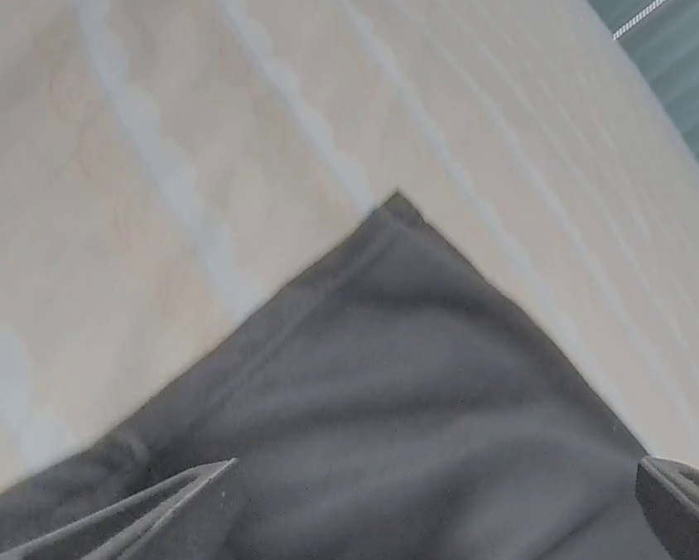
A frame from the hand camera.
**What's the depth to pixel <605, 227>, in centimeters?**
32.9

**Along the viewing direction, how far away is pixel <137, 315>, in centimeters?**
13.2

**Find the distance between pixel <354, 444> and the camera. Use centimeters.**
14.3

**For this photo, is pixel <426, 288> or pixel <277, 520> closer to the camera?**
pixel <277, 520>

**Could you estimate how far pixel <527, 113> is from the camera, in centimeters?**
33.2

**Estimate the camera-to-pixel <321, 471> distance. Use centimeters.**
13.5

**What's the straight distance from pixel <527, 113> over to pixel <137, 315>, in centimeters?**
33.3

